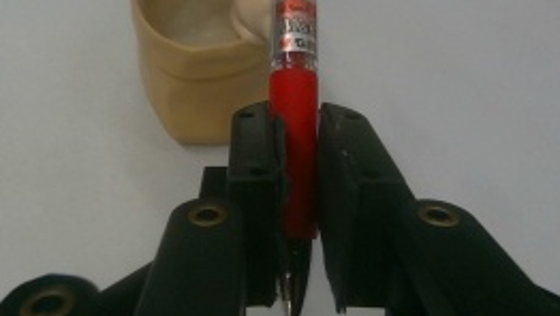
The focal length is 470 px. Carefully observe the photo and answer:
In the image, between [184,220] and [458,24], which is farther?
[458,24]

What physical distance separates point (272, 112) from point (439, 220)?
47 mm

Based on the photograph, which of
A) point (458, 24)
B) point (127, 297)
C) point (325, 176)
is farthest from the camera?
point (458, 24)

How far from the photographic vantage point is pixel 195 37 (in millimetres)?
257

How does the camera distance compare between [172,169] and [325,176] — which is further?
[172,169]

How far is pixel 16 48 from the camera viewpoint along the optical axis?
26.9 cm

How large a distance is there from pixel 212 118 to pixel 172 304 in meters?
0.177

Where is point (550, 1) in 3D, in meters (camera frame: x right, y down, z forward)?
(0.201, -0.118, 0.350)

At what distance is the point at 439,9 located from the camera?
13.02 inches

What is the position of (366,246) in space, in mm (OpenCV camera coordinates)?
(14, 15, 81)

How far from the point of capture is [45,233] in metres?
0.224

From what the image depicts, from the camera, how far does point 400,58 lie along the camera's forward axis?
306mm

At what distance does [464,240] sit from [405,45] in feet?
0.863

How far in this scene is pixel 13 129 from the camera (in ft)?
0.806

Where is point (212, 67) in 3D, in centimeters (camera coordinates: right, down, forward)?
(-3.0, -4.0, 20.0)

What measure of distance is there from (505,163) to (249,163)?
23.8 cm

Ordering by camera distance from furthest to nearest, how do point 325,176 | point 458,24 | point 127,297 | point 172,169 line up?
point 458,24
point 172,169
point 325,176
point 127,297

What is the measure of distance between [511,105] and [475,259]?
0.266 m

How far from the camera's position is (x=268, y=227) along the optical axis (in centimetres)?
8.2

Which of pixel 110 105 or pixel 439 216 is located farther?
pixel 110 105

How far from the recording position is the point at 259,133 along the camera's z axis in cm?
9.4

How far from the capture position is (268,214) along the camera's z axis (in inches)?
3.20

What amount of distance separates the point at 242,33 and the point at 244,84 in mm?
29
